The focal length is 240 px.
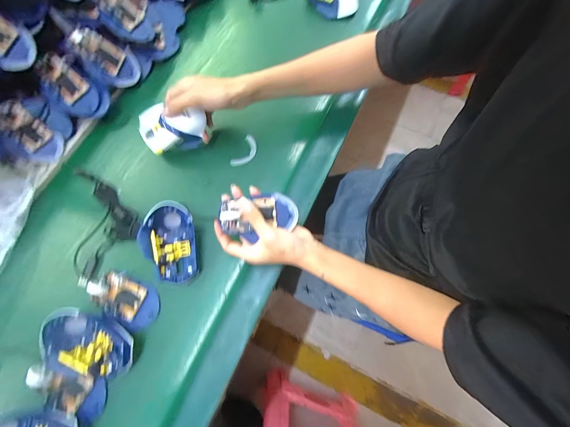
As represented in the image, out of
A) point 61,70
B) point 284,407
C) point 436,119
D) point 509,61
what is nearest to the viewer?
point 509,61

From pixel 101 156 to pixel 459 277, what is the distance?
0.614 meters

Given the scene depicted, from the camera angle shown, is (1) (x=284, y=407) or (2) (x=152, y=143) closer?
(2) (x=152, y=143)

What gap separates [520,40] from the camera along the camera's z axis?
0.227m

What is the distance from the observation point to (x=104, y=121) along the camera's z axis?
0.452m

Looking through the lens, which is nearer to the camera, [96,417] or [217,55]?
[96,417]

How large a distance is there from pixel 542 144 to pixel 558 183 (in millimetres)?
48

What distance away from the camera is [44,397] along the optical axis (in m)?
0.318

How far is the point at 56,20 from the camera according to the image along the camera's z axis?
380 millimetres

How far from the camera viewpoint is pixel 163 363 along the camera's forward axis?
34.5 cm

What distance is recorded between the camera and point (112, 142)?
17.81 inches

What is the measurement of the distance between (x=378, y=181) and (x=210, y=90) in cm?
34.6

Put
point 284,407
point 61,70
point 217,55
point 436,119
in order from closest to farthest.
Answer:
point 61,70 → point 217,55 → point 284,407 → point 436,119

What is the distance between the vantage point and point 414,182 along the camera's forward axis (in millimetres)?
420

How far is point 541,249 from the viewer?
0.278m

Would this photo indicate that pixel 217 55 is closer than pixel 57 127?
No

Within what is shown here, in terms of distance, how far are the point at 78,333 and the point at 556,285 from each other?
0.601 metres

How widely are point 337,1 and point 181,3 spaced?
333 mm

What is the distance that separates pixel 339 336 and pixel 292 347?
201 mm

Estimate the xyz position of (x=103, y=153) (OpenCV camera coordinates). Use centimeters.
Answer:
(-33.7, -11.1, 44.5)

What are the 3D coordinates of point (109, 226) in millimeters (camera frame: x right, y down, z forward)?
(-280, 20, 381)

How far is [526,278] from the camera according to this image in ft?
0.904

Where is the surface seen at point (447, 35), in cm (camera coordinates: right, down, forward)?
(18.4, -20.2, 27.1)
